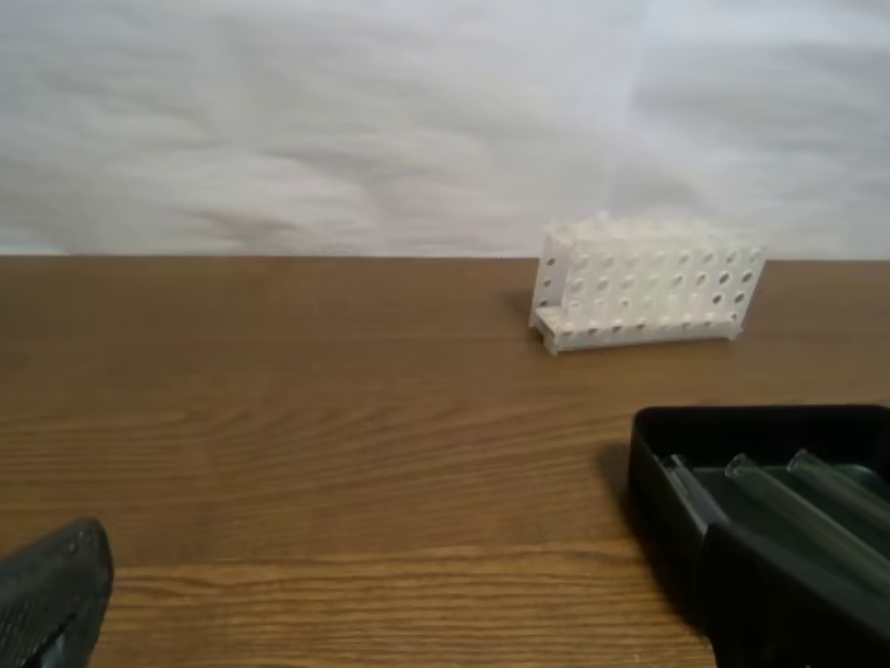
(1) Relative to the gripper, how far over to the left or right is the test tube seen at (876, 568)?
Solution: Close to 243 mm right.
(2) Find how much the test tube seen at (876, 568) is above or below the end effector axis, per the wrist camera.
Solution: I'd say 171 mm down.
